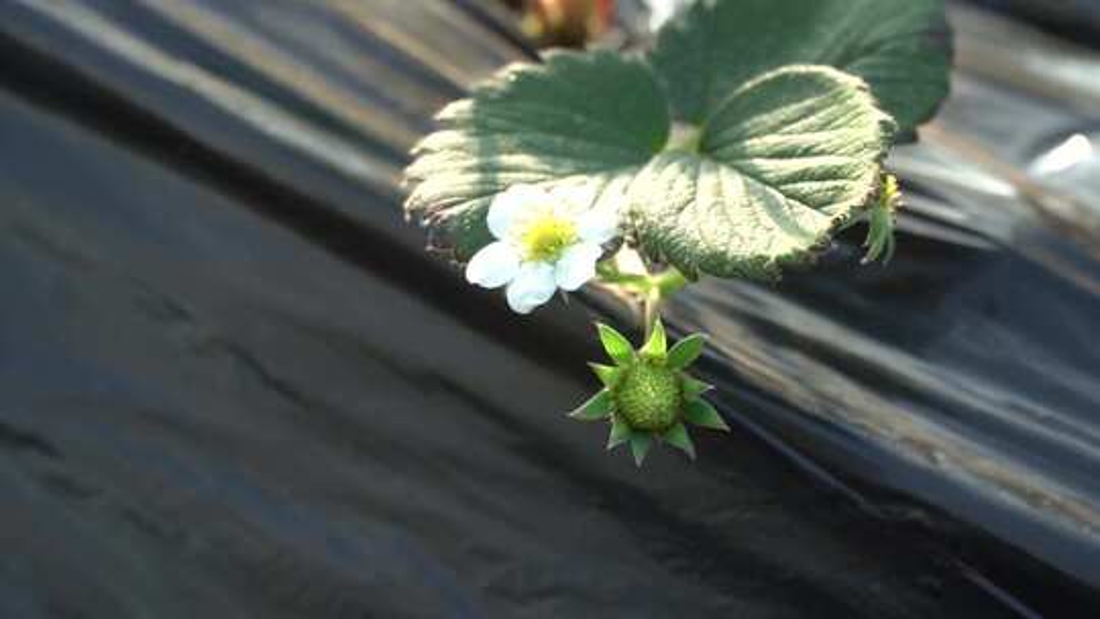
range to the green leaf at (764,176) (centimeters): 37.3
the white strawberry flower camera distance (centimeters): 36.0
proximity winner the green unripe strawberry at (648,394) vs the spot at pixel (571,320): green unripe strawberry at (648,394)
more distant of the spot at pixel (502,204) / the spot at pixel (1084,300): spot at pixel (1084,300)
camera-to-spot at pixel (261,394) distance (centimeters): 42.3
